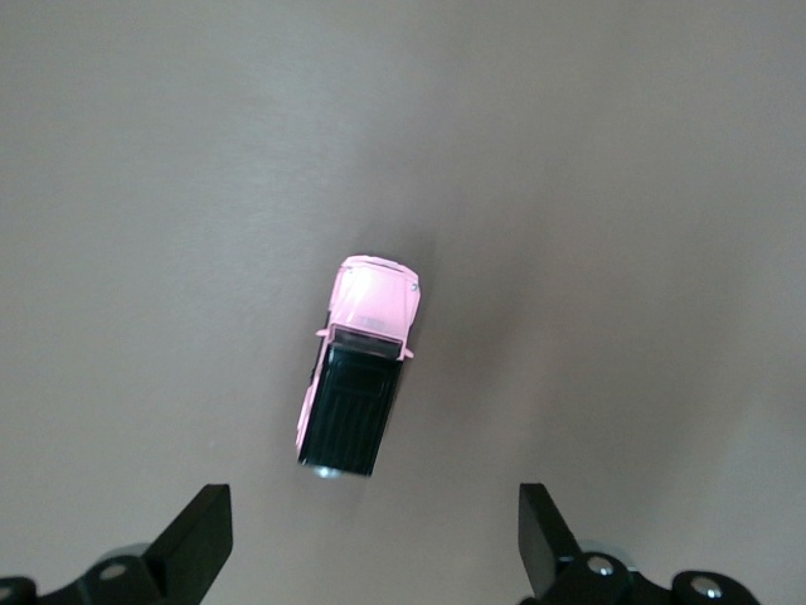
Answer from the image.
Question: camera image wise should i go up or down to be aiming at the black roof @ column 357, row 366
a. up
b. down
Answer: a

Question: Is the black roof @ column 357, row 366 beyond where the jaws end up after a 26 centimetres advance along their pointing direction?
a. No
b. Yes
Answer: a

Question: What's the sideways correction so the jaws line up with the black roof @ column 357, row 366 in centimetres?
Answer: Left 1.7 centimetres

